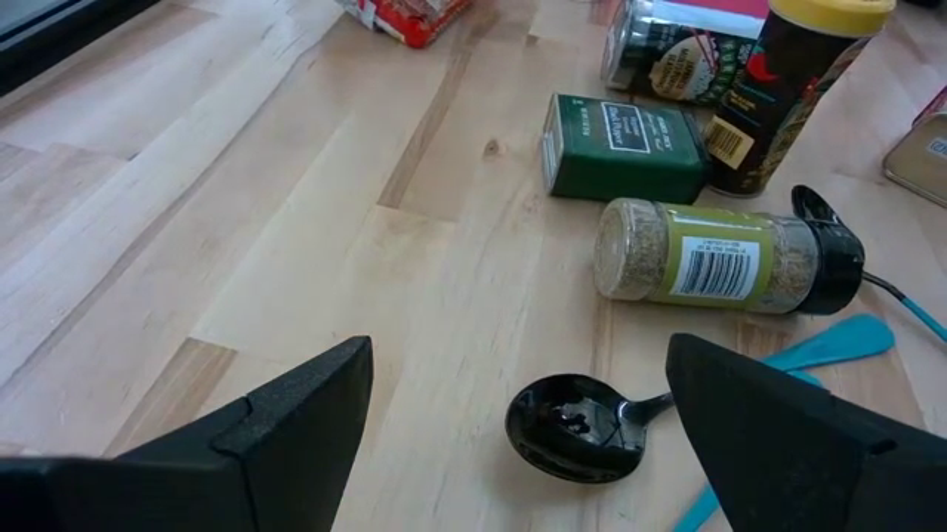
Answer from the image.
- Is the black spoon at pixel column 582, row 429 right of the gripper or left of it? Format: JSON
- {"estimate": "right"}
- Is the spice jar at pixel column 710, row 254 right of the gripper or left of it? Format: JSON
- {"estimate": "right"}
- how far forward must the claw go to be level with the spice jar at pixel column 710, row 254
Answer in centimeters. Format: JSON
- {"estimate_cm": 8.9}
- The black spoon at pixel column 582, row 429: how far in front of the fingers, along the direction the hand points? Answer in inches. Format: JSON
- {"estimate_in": 1.4}
